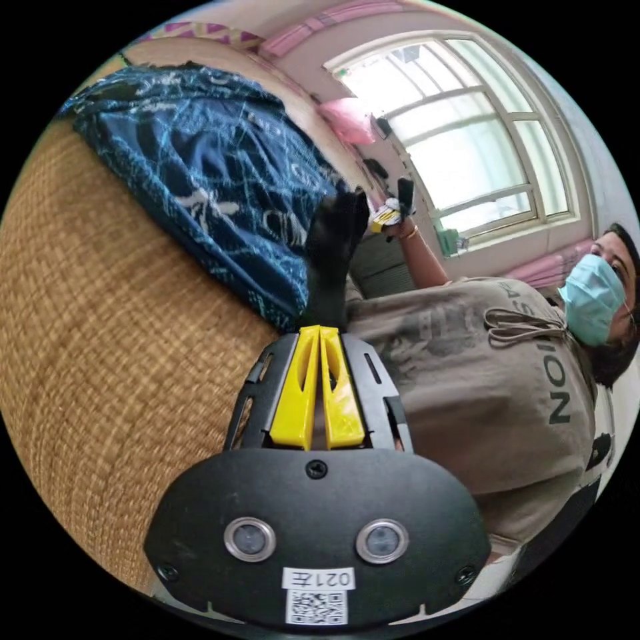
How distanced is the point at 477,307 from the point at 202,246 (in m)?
0.466

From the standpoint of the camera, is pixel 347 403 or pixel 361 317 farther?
pixel 361 317

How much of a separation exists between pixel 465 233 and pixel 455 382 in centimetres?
269.7

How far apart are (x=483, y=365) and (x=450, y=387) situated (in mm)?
72

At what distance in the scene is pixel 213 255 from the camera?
0.154 metres

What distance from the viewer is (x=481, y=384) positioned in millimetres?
216

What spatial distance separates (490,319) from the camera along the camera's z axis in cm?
27.6

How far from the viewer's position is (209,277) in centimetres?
16.2

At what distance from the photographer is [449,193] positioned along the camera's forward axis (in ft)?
5.407

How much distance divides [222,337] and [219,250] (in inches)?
3.30

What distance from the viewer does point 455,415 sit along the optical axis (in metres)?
0.214

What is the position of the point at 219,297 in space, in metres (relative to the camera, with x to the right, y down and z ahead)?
(-0.102, -0.029, 0.169)

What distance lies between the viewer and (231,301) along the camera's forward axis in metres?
0.181

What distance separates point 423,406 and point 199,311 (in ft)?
1.022

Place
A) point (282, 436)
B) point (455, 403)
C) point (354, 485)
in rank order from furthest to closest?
point (455, 403), point (282, 436), point (354, 485)

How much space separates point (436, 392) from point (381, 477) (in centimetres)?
26.6

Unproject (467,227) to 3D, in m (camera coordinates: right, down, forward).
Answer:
(1.926, -1.300, 1.832)

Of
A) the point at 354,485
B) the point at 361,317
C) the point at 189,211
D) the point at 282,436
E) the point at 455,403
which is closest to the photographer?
the point at 354,485

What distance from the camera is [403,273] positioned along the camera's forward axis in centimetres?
225.7

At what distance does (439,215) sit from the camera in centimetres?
186.0

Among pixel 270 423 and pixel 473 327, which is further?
pixel 473 327

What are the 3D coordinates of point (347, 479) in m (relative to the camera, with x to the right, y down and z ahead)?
(0.007, 0.045, 0.044)

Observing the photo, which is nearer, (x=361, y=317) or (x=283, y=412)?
(x=283, y=412)
